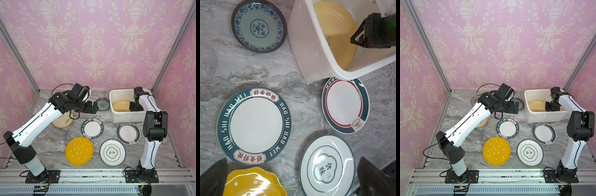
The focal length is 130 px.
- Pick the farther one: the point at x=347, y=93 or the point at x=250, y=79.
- the point at x=347, y=93
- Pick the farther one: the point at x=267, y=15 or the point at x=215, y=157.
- the point at x=267, y=15
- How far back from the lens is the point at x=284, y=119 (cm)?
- about 37 cm
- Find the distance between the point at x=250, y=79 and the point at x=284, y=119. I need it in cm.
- about 14 cm
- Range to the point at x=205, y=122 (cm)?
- about 32 cm
